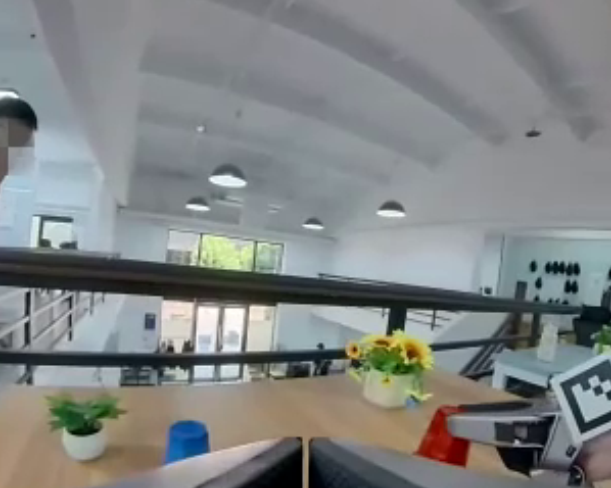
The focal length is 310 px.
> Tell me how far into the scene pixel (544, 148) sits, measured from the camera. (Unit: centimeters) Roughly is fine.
Approximately 430 centimeters.
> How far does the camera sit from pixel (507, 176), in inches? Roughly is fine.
Roughly 189 inches from the viewpoint.
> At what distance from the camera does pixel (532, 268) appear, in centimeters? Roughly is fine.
Looks like 532 centimeters.
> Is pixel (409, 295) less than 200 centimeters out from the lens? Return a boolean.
True
